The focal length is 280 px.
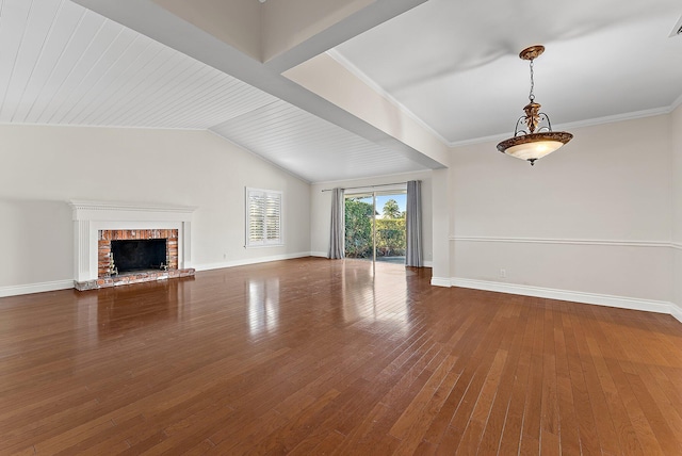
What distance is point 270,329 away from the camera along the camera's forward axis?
121 inches

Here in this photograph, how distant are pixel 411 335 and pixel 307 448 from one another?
5.65ft

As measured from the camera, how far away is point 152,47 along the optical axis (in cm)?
293

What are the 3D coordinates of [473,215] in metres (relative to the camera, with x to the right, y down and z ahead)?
(2.37, -0.22, 5.02)

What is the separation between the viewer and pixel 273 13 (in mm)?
1970

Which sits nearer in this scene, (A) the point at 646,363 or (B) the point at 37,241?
(A) the point at 646,363

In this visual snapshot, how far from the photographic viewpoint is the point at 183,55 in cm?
319

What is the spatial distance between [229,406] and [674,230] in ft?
17.5

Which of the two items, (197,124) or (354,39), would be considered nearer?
(354,39)

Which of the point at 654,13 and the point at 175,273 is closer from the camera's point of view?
the point at 654,13

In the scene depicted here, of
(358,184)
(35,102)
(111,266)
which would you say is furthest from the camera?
(358,184)

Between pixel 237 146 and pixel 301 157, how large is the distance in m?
1.75

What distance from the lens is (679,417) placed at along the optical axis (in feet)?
5.55

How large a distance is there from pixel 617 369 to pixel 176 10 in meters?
3.94

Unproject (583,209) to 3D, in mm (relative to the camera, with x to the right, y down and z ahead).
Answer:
(3547, -273, 4117)

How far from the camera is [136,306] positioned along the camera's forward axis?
13.0 ft

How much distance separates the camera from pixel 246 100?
4855mm

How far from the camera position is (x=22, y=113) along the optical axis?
412 centimetres

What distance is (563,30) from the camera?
2184 mm

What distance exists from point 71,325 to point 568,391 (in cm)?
476

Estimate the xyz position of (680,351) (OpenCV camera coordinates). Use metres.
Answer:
(3.08, 1.12, 2.55)

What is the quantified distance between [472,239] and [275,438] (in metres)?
4.53

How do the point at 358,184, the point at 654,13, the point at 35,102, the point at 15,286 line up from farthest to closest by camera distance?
the point at 358,184 → the point at 15,286 → the point at 35,102 → the point at 654,13
